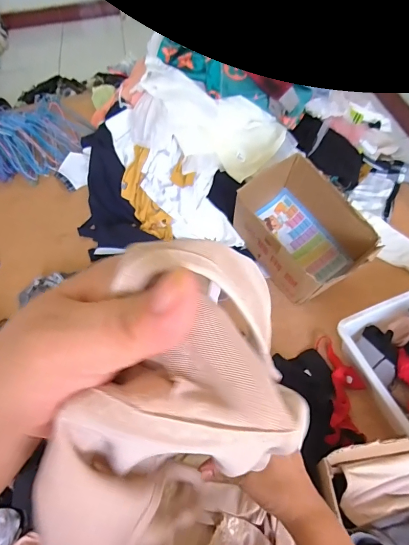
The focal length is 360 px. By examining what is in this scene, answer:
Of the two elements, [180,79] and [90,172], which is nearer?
[180,79]

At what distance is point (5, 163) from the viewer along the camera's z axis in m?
1.310

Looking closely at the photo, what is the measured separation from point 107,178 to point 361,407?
3.167 ft

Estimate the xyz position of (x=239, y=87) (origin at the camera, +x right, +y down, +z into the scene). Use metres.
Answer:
(0.098, -0.526, 1.035)

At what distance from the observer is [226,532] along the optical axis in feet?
2.002

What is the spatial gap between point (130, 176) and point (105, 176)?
4.17 inches

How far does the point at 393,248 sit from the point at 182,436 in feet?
3.553

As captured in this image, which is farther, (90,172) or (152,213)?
(90,172)

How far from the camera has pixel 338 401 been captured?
0.818 m

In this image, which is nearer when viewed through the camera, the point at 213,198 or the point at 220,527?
the point at 220,527

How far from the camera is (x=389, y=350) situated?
2.676 ft

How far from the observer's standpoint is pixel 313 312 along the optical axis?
3.123 ft

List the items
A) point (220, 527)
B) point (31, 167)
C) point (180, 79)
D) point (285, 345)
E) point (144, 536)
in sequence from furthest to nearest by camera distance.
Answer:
1. point (31, 167)
2. point (180, 79)
3. point (285, 345)
4. point (220, 527)
5. point (144, 536)

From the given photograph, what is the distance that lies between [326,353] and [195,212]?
1.725 ft

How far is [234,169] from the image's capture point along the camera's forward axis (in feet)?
3.550

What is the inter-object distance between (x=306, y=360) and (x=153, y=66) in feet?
3.055

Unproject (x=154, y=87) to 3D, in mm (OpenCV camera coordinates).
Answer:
(-145, -534, 1048)

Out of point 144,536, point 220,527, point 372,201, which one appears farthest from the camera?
point 372,201

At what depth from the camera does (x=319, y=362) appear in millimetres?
869

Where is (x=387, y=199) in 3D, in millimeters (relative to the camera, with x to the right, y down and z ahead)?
(577, -230, 1149)

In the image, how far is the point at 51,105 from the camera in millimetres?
1508

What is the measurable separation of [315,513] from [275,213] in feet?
2.732

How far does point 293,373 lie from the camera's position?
82.9 cm
